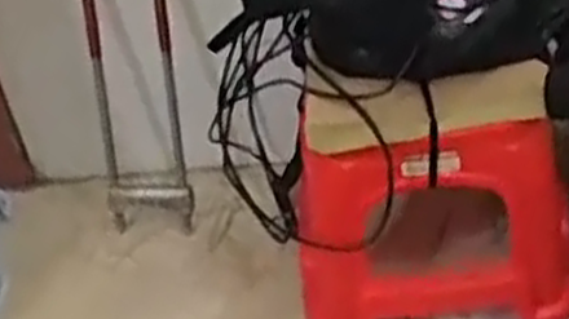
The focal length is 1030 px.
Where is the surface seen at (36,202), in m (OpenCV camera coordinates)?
(-0.356, 0.062, 1.535)

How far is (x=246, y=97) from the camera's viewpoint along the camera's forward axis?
119.5 cm

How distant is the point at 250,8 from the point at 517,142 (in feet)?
1.062

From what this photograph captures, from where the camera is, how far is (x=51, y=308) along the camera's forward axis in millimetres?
1198

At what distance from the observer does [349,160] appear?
102.5 cm

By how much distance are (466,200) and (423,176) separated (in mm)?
59

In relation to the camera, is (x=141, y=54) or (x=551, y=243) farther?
(x=141, y=54)

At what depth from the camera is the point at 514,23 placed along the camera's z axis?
1033 millimetres

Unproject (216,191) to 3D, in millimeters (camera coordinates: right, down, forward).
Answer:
(-89, 43, 1392)

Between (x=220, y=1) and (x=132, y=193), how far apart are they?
10.61 inches

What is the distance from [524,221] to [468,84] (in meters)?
0.178

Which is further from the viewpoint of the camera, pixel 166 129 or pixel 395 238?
pixel 166 129

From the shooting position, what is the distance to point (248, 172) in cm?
138.1

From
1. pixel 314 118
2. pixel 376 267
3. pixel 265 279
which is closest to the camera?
pixel 314 118

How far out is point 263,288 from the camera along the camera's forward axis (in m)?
1.221

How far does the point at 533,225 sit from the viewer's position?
3.608 feet

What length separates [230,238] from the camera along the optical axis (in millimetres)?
1403

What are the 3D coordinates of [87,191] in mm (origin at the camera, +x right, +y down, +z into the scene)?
(-270, 45, 1459)

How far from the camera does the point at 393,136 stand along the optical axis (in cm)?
100.5

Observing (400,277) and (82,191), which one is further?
(82,191)

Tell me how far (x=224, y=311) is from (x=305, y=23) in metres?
0.346

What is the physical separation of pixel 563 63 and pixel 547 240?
198 mm

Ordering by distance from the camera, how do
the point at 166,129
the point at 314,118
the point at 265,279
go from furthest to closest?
1. the point at 166,129
2. the point at 265,279
3. the point at 314,118
